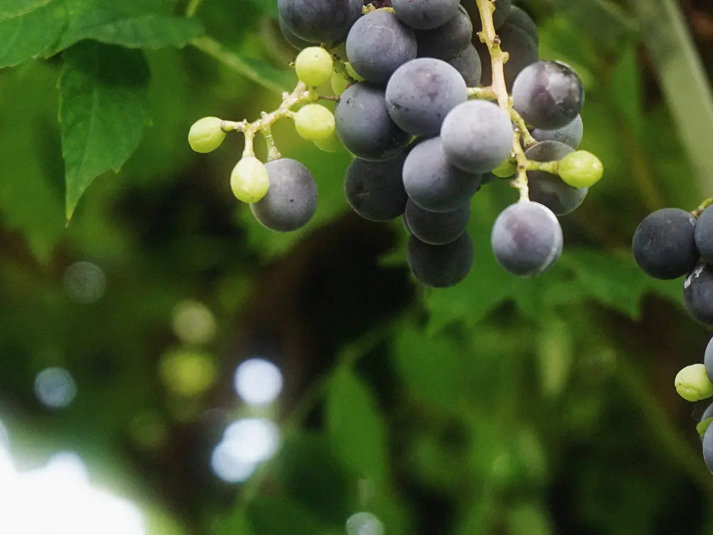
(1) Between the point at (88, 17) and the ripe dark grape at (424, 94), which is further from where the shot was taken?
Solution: the point at (88, 17)
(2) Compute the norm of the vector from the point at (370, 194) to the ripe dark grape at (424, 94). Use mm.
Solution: Around 33 millimeters, point to point.
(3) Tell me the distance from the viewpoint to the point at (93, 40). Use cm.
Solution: It's 28.6 centimeters away.
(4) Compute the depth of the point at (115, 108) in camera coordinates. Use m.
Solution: I'd say 0.283 meters.
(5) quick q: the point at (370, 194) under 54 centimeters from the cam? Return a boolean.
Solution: true
